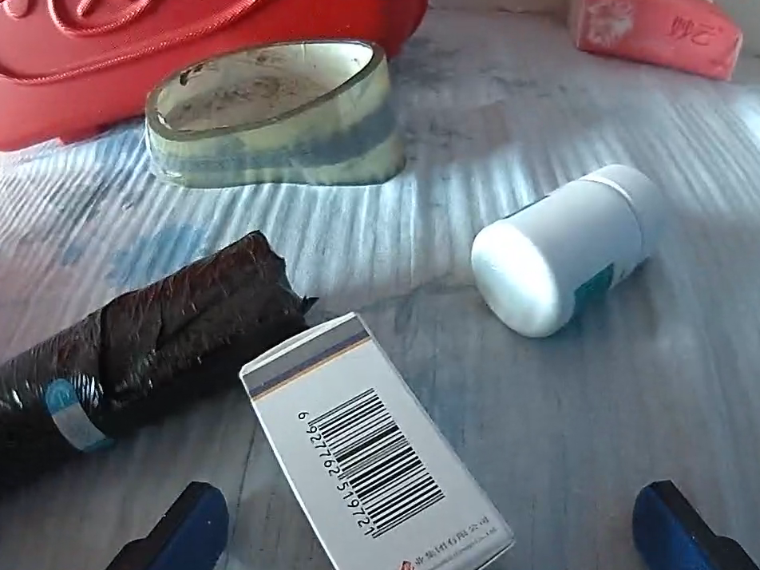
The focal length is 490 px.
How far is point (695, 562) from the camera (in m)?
0.076
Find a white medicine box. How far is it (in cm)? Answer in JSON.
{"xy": [378, 477], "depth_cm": 8.4}
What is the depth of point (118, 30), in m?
0.160
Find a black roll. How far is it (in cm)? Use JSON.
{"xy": [106, 374], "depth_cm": 10.4}
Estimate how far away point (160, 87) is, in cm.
15.8
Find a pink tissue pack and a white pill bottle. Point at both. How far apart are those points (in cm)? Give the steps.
Pink tissue pack: pixel (649, 22), depth ≈ 24.3 cm
White pill bottle: pixel (561, 254), depth ≈ 11.9 cm
Difference across the image ≈ 21.2 cm
Depth difference = 24.3 - 11.9 = 12.4 cm
Distance = √(difference across the image² + depth difference²) = √(21.2² + 12.4²) = 24.6 cm
